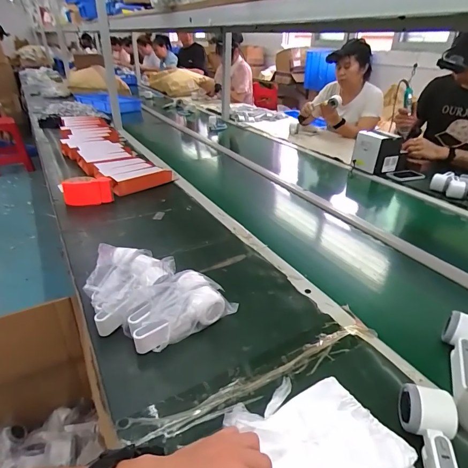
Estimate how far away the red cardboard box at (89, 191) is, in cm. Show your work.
Opposite edges: (59, 188), (111, 184)
True size ≈ 16.3 cm
Apparent size = √((111 − 59)² + (188 − 184)²) = 52 px
Focal length ≈ 340 px
Distance from the camera = focal length × true size / apparent size = 340 × 16.3 / 52 = 106.6 cm
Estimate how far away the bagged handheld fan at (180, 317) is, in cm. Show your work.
Opposite edges: (129, 333), (220, 285)
True size ≈ 18.5 cm
Apparent size = √((220 − 129)² + (333 − 285)²) = 103 px
Distance from the camera = focal length × true size / apparent size = 340 × 18.5 / 103 = 61.1 cm
